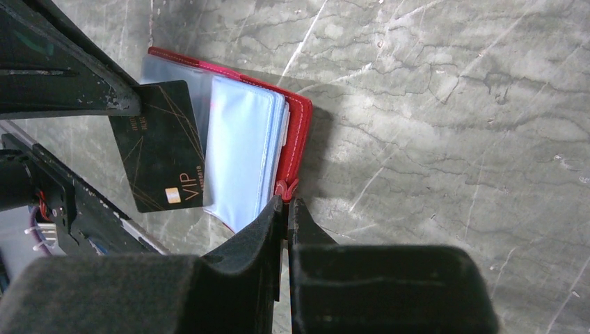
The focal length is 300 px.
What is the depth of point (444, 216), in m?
0.139
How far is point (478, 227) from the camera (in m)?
0.132
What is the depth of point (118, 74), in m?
0.179
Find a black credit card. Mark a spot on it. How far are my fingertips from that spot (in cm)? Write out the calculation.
Where the fingertips would meet: at (288, 203), depth ~ 14.9 cm
Black credit card: at (163, 149), depth ~ 19.5 cm
Ahead = object depth - fingertip depth = 19.5 - 14.9 = 4.6 cm
Right of the fingertips ~ -8.3 cm
Down from the fingertips ~ -2.9 cm
Straight-line distance = sqrt(ahead**2 + right**2 + down**2) = sqrt(4.6**2 + (-8.3)**2 + (-2.9)**2) = 9.9 cm
